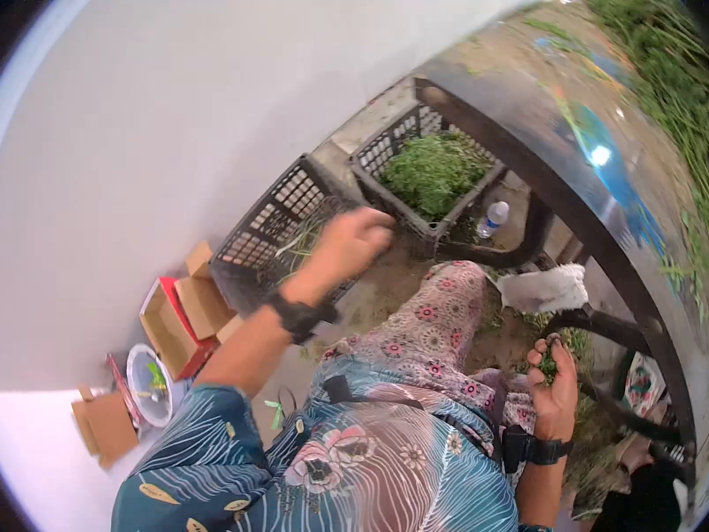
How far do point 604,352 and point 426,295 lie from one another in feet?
3.133

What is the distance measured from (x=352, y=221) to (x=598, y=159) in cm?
29.1

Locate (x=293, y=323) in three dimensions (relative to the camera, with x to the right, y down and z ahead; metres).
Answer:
(-0.069, 0.065, 0.300)

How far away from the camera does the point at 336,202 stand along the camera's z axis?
105.1cm

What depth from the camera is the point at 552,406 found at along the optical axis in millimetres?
245

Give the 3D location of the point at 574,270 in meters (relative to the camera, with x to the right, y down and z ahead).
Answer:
(0.436, 0.005, 0.410)

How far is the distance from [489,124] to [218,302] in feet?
3.501

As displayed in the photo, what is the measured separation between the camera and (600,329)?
0.373 metres

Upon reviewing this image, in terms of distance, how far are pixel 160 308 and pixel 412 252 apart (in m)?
1.048

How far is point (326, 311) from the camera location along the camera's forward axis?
33.0 cm

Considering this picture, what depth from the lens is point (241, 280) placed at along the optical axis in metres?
0.939

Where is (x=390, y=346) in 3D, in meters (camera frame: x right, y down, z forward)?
(0.052, 0.117, 0.383)

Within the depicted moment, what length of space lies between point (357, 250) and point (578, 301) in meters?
0.449

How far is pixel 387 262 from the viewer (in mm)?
930

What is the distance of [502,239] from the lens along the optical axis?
2.883 ft

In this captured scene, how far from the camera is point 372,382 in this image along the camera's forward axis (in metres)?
0.344

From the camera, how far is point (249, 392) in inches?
10.54
